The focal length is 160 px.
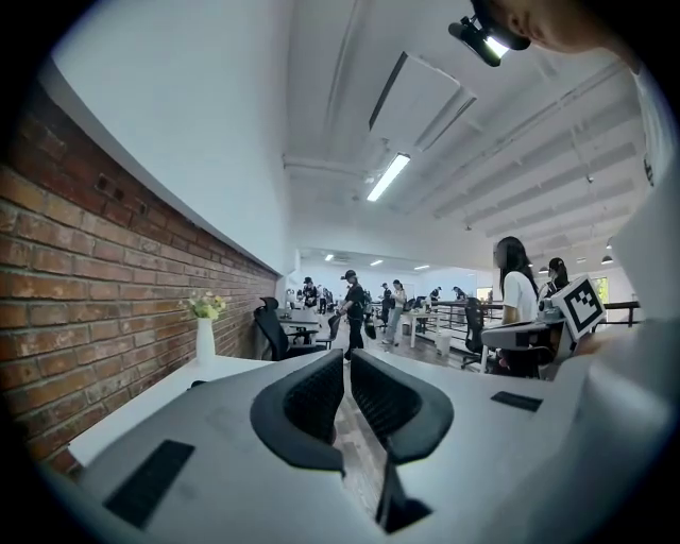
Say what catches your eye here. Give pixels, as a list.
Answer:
- case [196, 385]

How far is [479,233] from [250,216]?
5941 millimetres

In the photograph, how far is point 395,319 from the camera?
12.018ft

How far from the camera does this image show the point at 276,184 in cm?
171.6

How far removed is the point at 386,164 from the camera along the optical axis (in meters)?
1.901

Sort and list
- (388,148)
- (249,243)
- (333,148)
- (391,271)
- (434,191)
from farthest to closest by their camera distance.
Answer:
(391,271) > (434,191) > (333,148) > (388,148) > (249,243)

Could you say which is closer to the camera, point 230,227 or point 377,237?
point 230,227

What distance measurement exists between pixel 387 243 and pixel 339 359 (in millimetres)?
3891

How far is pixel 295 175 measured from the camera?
8.053 feet

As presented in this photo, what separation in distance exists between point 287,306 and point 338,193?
8.441ft

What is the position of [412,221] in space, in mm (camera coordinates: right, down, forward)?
(1779, -1295, 3872)

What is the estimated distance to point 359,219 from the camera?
366.4 centimetres

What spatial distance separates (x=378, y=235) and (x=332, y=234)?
1113 mm

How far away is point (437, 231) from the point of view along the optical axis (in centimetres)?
394.3

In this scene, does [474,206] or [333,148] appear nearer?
[333,148]

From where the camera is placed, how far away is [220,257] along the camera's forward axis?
0.955m

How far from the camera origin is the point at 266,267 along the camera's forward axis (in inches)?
80.17

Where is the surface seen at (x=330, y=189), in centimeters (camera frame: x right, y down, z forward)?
(-24.7, -161.0, 295.3)
